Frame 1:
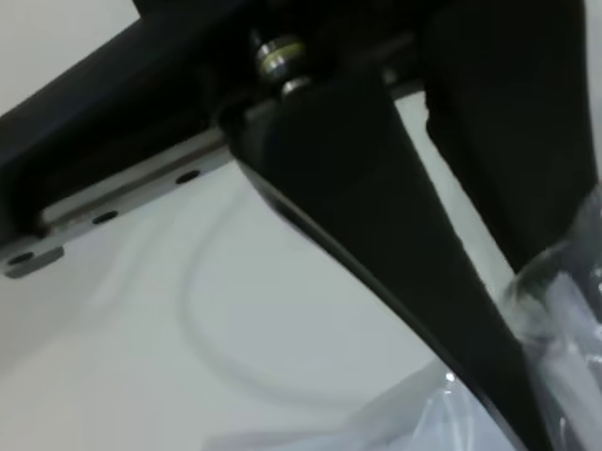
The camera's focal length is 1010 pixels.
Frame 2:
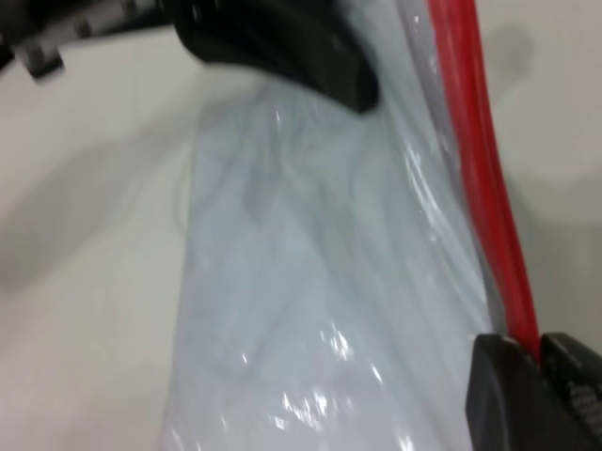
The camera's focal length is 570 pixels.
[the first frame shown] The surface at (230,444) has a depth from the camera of 0.298 m.
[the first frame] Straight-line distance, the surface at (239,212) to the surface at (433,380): 0.106 m.
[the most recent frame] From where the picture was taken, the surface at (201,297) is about 0.310 m away.
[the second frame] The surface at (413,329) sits 0.240 m from the camera.
